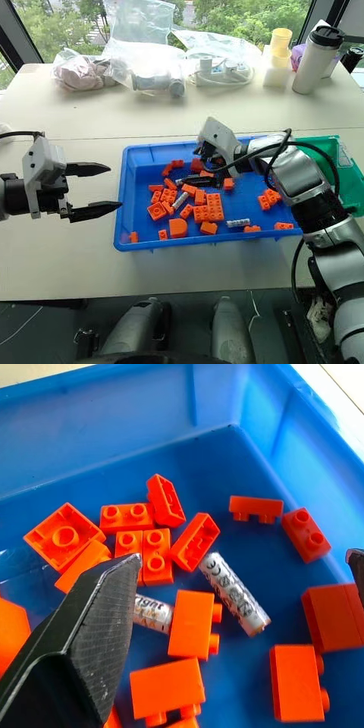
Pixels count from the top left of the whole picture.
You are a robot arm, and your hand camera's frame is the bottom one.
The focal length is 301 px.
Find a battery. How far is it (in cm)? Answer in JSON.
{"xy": [235, 593], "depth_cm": 14.7}
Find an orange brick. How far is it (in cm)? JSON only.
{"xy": [191, 624], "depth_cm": 13.9}
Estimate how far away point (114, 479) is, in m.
0.191
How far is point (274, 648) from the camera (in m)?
0.134
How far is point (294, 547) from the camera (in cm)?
17.1
